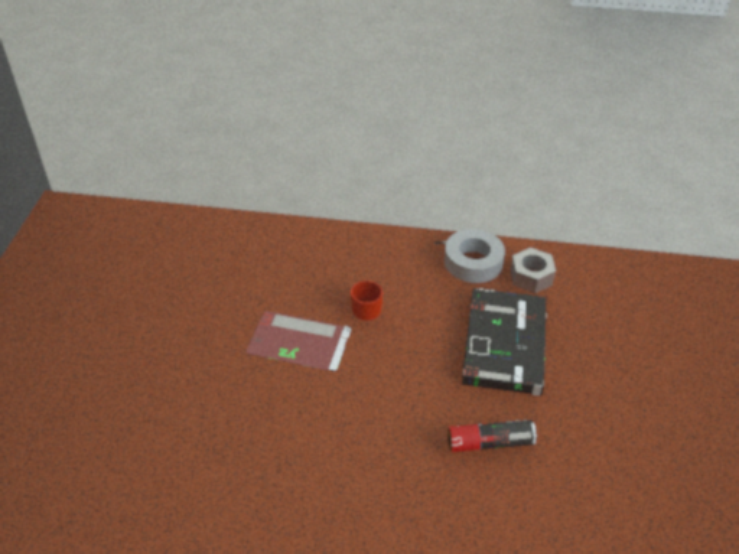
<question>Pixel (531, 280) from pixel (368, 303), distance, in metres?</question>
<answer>0.164 metres</answer>
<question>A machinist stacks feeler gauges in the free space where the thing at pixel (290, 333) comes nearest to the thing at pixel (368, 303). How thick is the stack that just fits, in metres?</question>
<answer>0.015 metres</answer>
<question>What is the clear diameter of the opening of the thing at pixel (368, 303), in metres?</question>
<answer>0.027 metres</answer>
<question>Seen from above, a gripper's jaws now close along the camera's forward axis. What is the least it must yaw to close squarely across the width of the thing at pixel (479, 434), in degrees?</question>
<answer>6°</answer>
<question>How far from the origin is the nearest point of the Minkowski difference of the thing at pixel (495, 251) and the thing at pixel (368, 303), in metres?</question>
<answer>0.083 metres</answer>
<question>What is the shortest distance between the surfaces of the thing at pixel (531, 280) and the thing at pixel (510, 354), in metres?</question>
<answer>0.016 metres</answer>
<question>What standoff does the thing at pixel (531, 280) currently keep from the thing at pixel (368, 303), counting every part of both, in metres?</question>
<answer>0.135 metres</answer>
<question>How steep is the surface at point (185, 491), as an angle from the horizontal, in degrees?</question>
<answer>0°</answer>
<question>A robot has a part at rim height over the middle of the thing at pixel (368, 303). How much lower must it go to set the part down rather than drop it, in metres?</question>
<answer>0.022 metres</answer>
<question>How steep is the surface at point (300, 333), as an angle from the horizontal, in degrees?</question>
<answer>0°</answer>
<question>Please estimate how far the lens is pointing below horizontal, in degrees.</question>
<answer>45°</answer>
